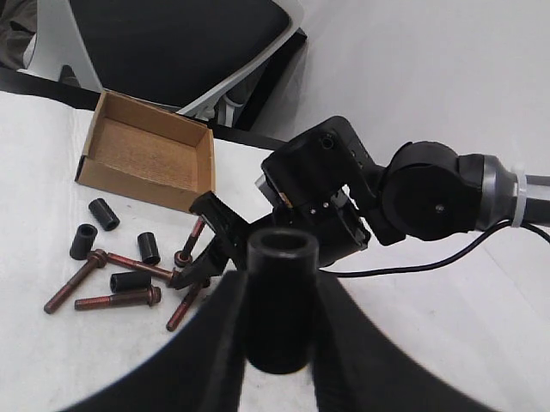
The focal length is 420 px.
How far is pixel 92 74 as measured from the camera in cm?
73.7

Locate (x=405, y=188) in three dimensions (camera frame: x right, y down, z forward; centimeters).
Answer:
(10.0, 0.1, 32.7)

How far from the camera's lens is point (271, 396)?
0.40 m

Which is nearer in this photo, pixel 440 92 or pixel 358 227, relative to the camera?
pixel 358 227

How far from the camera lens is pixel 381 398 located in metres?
0.06

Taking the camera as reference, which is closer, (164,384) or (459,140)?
(164,384)

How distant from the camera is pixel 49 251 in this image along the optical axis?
0.40m

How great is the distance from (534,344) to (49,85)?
83.0 cm

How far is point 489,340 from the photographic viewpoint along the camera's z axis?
63.6 centimetres

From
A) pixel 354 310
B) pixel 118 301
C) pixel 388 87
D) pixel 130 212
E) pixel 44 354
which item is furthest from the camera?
pixel 388 87

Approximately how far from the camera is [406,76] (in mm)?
1101

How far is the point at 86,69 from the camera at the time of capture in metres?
0.73

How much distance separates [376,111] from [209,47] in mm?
546

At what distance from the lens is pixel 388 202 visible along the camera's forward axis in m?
0.33

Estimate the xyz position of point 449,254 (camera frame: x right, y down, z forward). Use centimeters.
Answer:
(32.2, 12.4, 79.2)

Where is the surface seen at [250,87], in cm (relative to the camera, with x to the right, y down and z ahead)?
(-10.4, -41.1, 174.5)

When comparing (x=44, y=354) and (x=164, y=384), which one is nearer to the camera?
(x=164, y=384)

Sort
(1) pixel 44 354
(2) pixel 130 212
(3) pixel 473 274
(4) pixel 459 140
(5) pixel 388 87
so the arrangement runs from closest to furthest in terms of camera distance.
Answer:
(1) pixel 44 354
(2) pixel 130 212
(3) pixel 473 274
(4) pixel 459 140
(5) pixel 388 87

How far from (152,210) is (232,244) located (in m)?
0.17

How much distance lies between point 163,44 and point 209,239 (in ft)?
1.46

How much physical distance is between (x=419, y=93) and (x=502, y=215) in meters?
0.80

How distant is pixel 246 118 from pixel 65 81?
3.728 ft

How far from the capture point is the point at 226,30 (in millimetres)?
823
